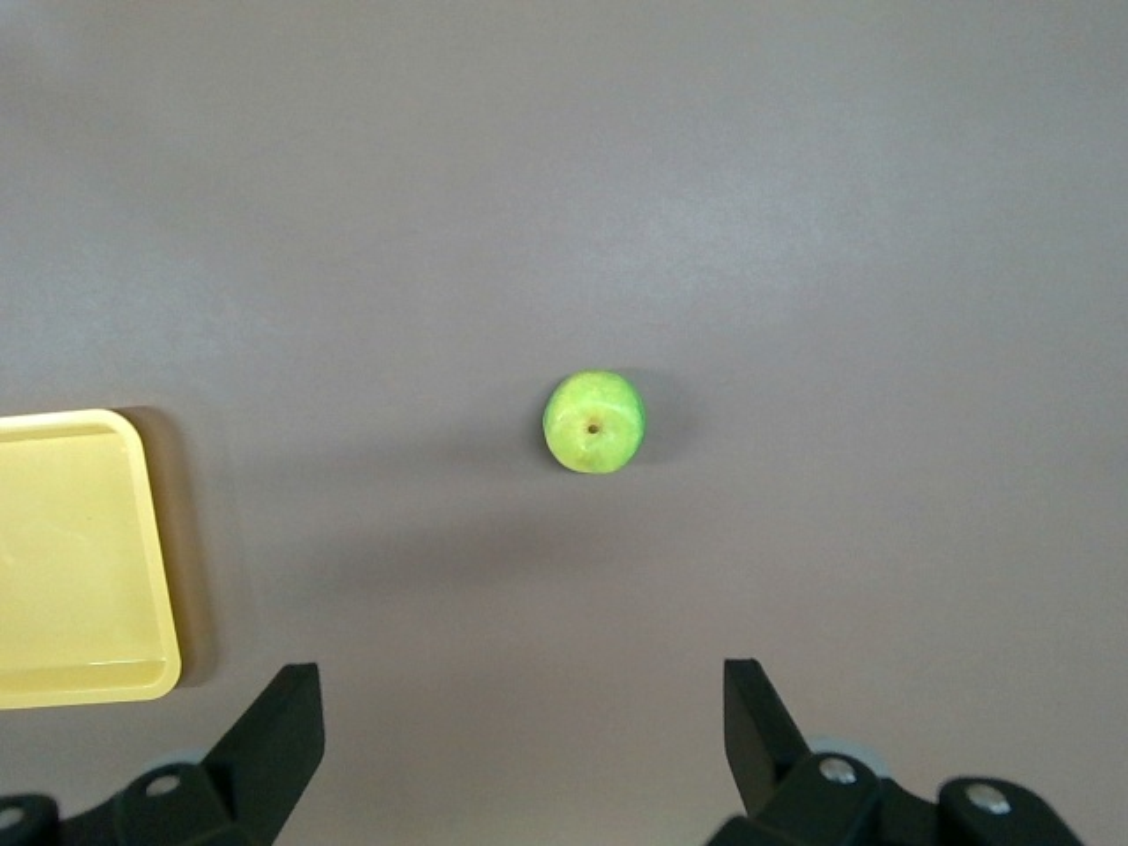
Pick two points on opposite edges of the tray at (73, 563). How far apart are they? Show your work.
Physical size ≈ 26.7 cm
Edge pixels: (73, 412), (92, 704)
Apparent size = √((92 - 73)² + (704 - 412)²) = 293 px
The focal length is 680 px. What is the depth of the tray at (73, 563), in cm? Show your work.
Depth = focal length × physical size / apparent size = 680 × 26.7 / 293 = 62.0 cm
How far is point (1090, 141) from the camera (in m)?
0.519
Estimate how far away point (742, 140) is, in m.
0.535
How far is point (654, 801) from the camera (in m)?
0.624
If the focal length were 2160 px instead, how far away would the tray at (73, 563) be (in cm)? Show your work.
Depth = focal length × physical size / apparent size = 2160 × 26.7 / 293 = 196.8 cm
